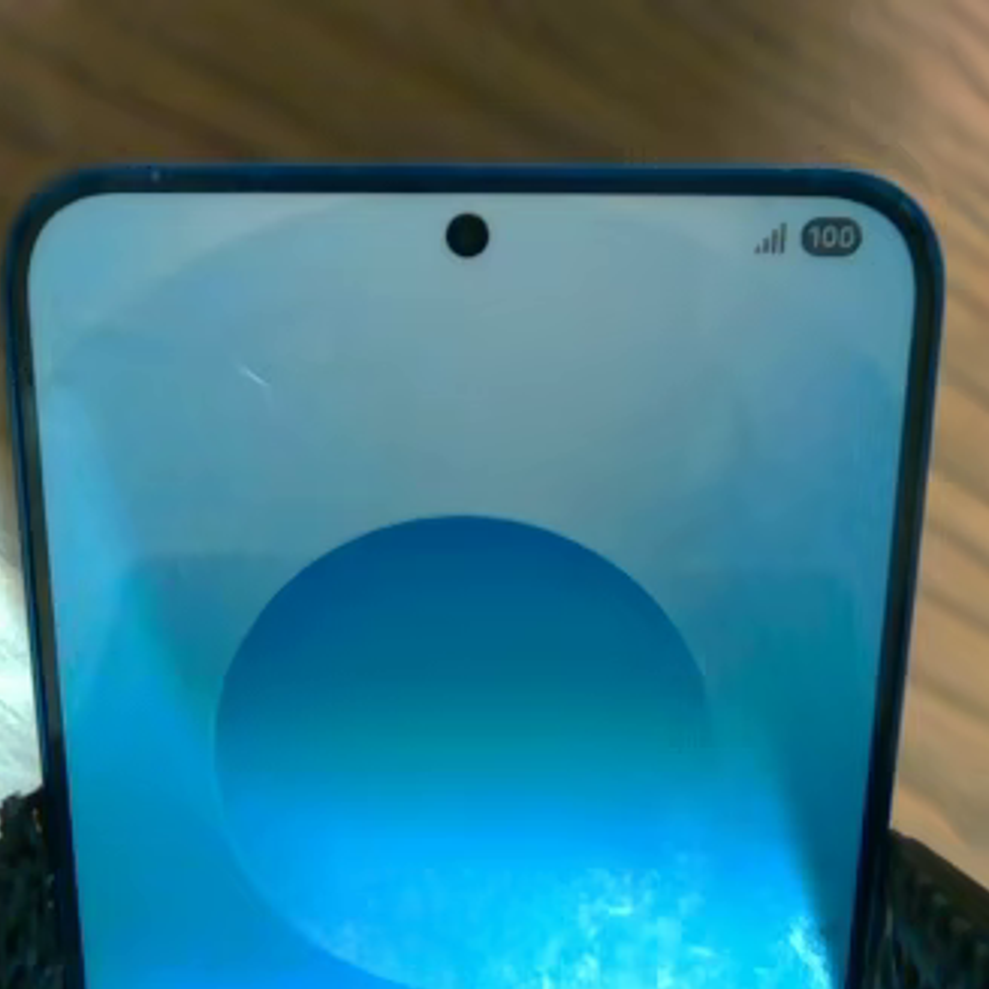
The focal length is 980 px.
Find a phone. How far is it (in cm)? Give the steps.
Location: (474, 423)
Opposite edges: (31, 625), (909, 625)
Apparent size = 909 − 31 = 878 px
Actual size ≈ 7.4 cm
Distance from the camera = focal length × actual size ÷ apparent size = 980 × 7.4 ÷ 878 = 8.3 cm
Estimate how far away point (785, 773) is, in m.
0.086
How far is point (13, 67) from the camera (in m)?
0.110
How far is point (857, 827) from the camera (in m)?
0.087
